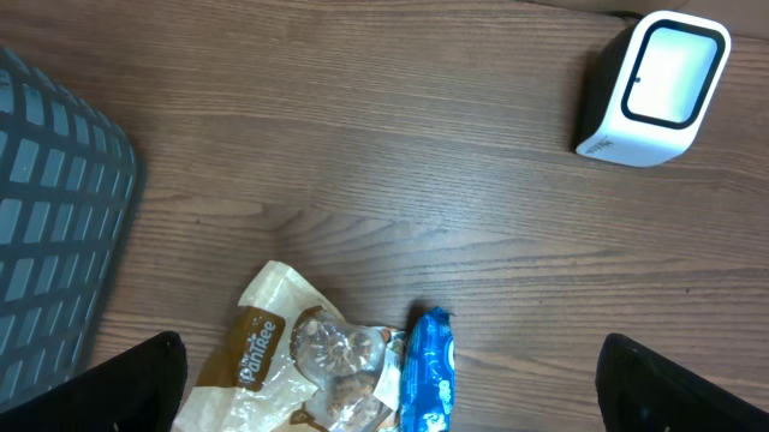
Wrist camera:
- Is the grey plastic basket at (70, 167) inside 40 cm of the manipulator's finger tips?
1) No
2) Yes
- 2) Yes
- How much approach distance remains between the fingertips and the blue Oreo pack?
1) 12.3 cm
2) 8.2 cm
3) 18.3 cm
- 3) 18.3 cm
- How far does the TCP still need to travel forward to reach the level of the packet at (300, 376)?
1) 12.2 cm
2) 8.3 cm
3) 17.9 cm
4) 26.3 cm
- 3) 17.9 cm
- How far left/right must the TCP travel to sit in line with the packet at (300, 376)?
1) 7.7 cm left
2) 7.7 cm right
- 1) 7.7 cm left
- Say whether the arm needs to shift left or right to align with the blue Oreo pack.
1) right
2) left
- 1) right
- how far up or down should you move the gripper, in its own frame, to line up on the packet at (300, 376)?
1) 21.0 cm down
2) 21.0 cm up
- 1) 21.0 cm down
